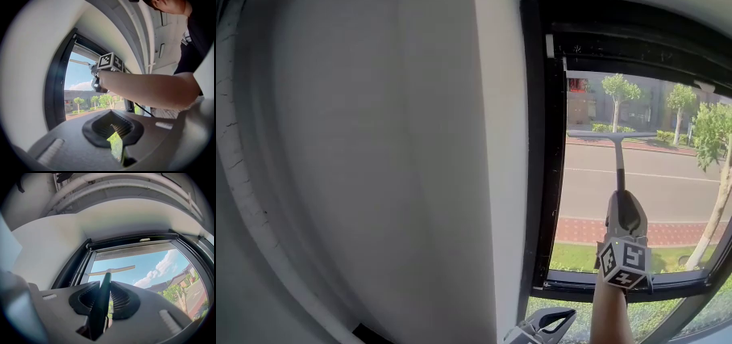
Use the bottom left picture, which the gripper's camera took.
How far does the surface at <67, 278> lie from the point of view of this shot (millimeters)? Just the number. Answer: 178
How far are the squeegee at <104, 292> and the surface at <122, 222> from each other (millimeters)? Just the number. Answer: 448
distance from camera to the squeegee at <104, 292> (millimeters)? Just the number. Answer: 93
